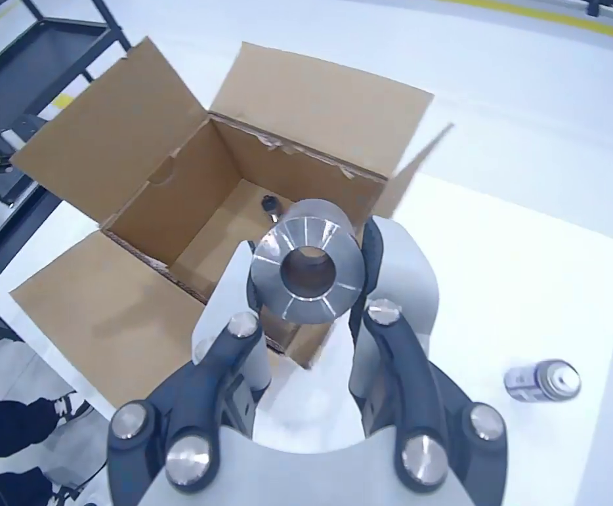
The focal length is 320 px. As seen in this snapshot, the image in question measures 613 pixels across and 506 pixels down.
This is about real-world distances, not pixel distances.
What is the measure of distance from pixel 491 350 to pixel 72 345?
0.48m

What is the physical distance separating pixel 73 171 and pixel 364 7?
2.10 m

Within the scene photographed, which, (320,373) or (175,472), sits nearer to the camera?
(175,472)

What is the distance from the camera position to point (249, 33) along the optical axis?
1856mm

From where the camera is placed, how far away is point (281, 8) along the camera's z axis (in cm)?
193.0

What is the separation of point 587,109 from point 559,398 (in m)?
1.55

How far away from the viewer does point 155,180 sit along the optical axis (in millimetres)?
457

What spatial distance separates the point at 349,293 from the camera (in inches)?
4.11

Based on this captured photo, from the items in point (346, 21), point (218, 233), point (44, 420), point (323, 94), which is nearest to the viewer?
point (323, 94)

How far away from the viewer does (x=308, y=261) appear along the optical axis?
0.362ft

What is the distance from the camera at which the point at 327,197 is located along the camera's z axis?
0.48 meters

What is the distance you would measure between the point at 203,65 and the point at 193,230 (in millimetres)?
1654

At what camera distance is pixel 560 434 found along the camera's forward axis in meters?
0.37

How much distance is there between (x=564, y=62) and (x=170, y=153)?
1.88 metres

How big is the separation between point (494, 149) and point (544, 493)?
1234 millimetres

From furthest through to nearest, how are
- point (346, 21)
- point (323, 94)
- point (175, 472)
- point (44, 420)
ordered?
point (346, 21)
point (44, 420)
point (323, 94)
point (175, 472)

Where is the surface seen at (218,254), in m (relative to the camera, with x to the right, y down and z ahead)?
(-0.150, 0.006, 0.545)

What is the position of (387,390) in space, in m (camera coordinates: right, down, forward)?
(0.019, 0.033, 0.077)

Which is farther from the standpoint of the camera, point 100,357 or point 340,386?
point 340,386

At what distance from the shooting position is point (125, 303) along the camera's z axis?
13.66 inches

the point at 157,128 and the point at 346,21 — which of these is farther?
the point at 346,21

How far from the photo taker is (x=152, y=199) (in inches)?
18.34

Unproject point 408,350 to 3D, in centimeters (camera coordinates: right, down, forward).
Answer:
(2.5, 2.4, 7.9)
